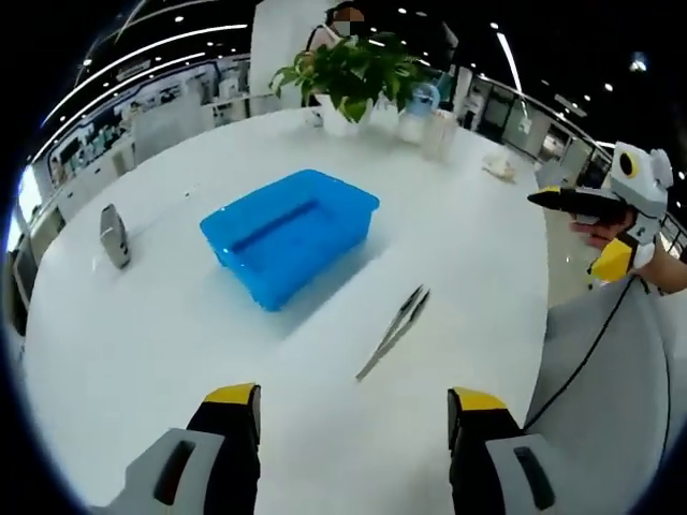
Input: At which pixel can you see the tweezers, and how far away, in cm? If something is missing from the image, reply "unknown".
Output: 394,330, 20.8 cm
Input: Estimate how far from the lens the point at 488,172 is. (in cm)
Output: 56.9 cm
